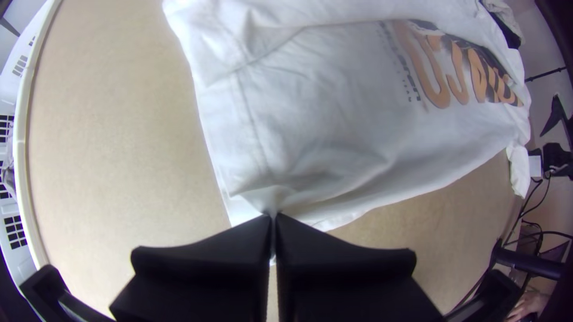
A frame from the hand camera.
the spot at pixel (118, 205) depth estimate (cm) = 11.6
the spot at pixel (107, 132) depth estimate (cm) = 11.7
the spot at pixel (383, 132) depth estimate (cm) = 13.5
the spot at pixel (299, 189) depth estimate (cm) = 12.5
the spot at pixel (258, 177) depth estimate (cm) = 12.4
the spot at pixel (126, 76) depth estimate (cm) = 11.9
